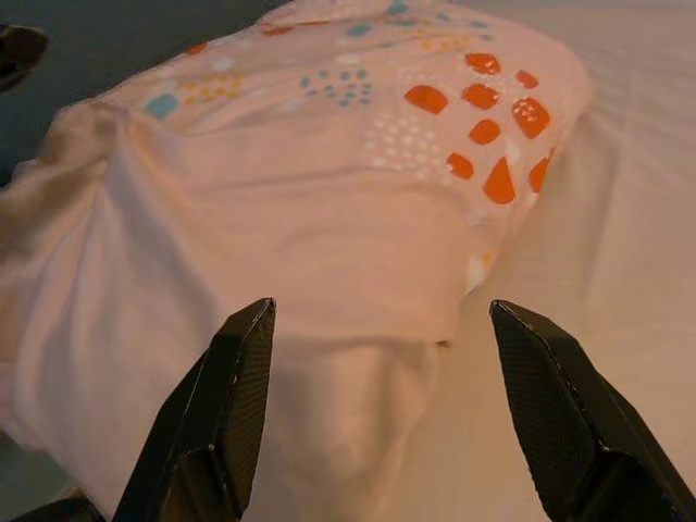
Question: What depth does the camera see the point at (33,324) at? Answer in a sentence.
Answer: The point at (33,324) has a depth from the camera of 248 mm.

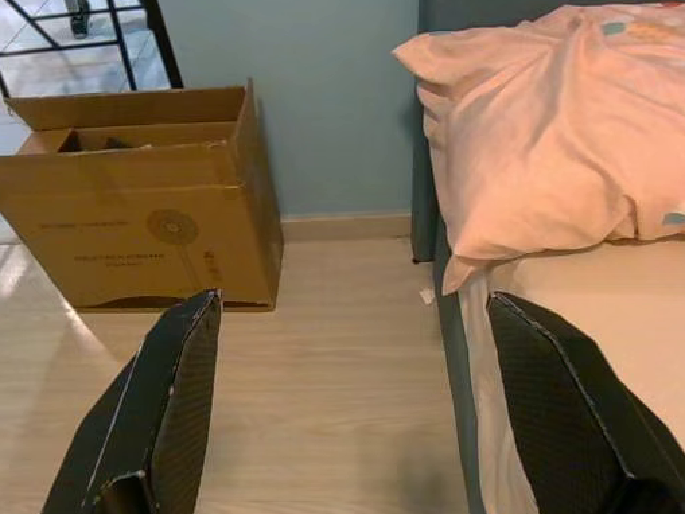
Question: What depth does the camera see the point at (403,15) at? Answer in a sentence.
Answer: The point at (403,15) has a depth from the camera of 819 mm.

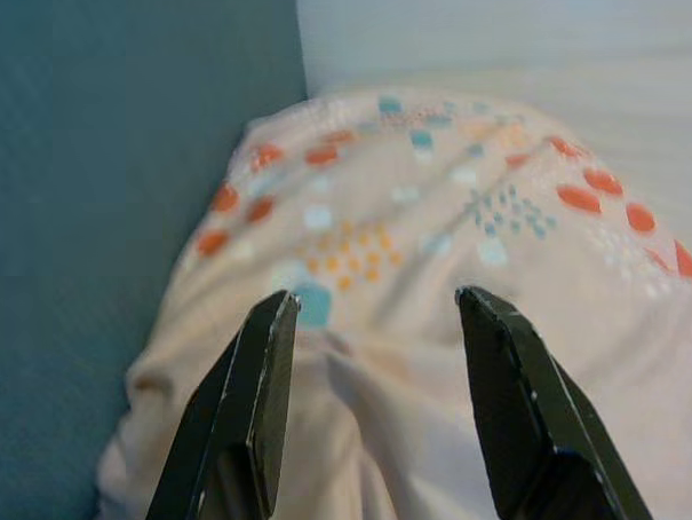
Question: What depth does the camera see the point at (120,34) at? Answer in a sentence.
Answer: The point at (120,34) has a depth from the camera of 227 mm.

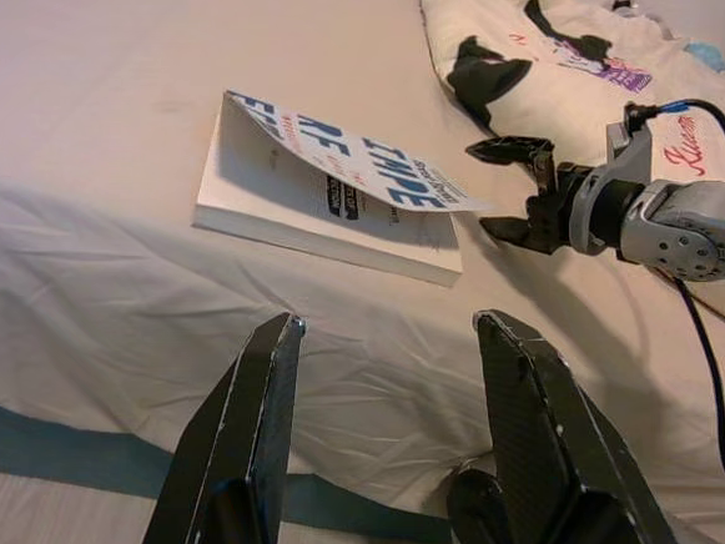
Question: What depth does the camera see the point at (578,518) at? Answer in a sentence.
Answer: The point at (578,518) has a depth from the camera of 69 mm.

